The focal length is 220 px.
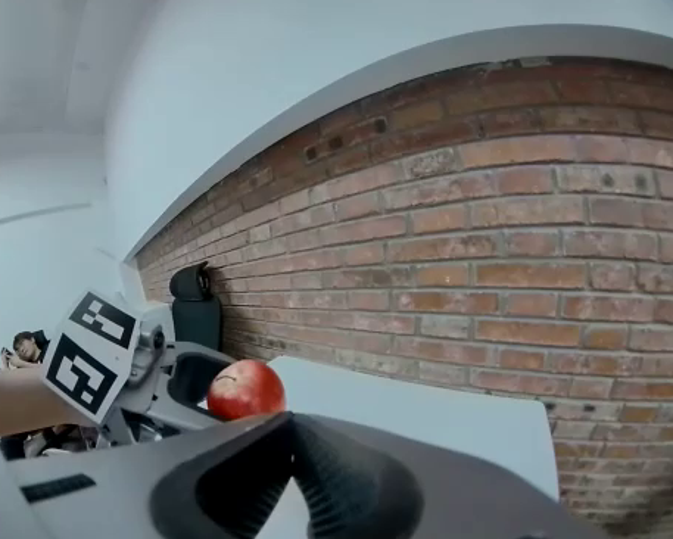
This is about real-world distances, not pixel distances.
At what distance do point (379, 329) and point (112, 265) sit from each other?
2409 millimetres

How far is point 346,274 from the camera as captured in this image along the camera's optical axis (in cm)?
58.0

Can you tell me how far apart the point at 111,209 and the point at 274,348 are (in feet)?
7.38

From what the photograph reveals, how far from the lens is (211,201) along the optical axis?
0.83 m

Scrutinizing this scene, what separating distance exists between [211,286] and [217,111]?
724 mm

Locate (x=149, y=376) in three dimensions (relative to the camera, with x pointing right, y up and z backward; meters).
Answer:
(-0.163, -0.089, -0.139)

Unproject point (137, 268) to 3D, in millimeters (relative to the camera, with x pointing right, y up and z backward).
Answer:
(-1892, 82, -1661)

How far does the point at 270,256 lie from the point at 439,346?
55.6cm

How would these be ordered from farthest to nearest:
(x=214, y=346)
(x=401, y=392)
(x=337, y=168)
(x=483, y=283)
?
(x=214, y=346) > (x=337, y=168) > (x=401, y=392) > (x=483, y=283)

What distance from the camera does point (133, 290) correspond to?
63.11 inches

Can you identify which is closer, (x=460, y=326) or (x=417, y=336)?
(x=460, y=326)

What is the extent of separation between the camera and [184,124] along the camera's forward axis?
0.62 meters

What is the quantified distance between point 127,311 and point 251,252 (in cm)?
62.7

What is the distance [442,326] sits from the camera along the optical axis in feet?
1.54

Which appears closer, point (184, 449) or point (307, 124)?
point (184, 449)

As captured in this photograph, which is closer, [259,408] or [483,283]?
[259,408]

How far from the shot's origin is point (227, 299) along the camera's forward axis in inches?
34.85

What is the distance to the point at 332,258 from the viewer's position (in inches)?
23.43

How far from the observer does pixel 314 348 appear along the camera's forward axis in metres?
0.67

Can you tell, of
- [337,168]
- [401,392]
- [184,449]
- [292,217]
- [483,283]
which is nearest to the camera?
[184,449]

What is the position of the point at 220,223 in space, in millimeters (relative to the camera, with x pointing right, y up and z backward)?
(-461, 200, -827)

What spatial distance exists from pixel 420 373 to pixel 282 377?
400mm

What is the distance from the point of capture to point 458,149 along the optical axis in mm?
409
